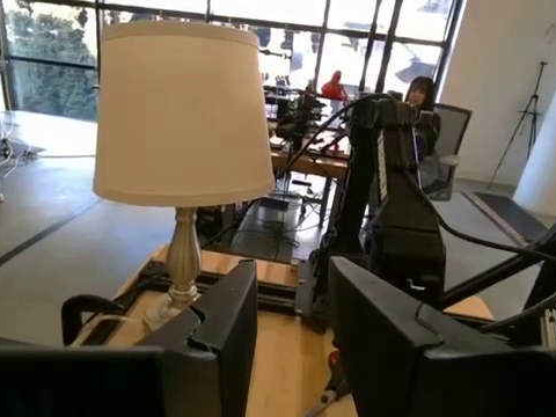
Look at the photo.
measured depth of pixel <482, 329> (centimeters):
73.8
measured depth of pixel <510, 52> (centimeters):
427.8
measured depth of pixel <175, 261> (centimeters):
58.2
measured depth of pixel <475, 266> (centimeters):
305.0
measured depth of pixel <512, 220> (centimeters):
415.4
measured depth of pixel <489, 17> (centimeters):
419.7
